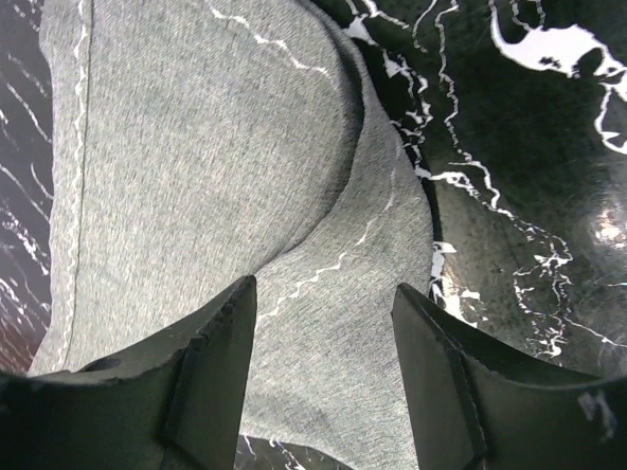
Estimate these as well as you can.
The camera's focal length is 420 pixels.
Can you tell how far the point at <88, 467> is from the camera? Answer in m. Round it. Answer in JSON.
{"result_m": 0.05}
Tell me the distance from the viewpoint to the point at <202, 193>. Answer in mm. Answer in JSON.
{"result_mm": 237}
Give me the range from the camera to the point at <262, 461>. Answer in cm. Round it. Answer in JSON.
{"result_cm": 34}
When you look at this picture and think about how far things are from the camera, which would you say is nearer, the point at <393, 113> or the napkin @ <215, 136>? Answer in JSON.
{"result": "point at <393, 113>"}
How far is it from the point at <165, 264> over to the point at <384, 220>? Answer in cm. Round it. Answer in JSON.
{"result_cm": 17}
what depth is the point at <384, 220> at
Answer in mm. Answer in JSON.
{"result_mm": 185}
